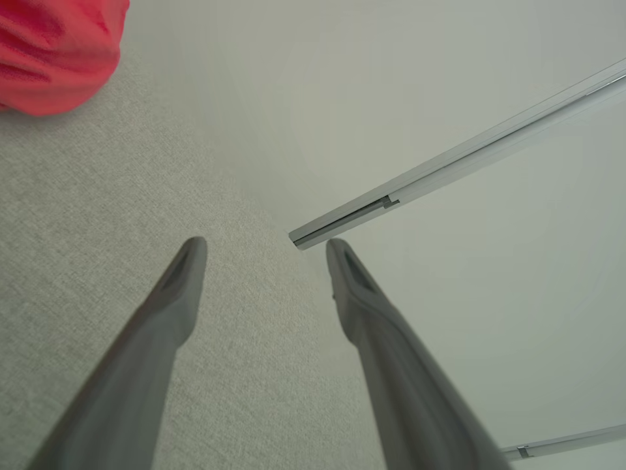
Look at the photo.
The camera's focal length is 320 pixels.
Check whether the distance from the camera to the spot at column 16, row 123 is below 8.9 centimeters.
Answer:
No
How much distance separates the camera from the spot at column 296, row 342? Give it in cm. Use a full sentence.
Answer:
In this image, the depth of the spot at column 296, row 342 is roughly 32.6 centimeters.
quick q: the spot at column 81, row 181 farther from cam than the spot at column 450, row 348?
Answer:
No
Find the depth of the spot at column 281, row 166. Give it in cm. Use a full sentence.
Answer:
Along the camera's viewing axis, the spot at column 281, row 166 is 70.8 centimeters out.
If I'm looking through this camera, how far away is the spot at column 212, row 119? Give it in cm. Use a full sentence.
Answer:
Measured from the camera, the spot at column 212, row 119 is 65.6 centimeters away.
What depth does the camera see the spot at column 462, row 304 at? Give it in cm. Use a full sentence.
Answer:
In this image, the depth of the spot at column 462, row 304 is roughly 88.3 centimeters.
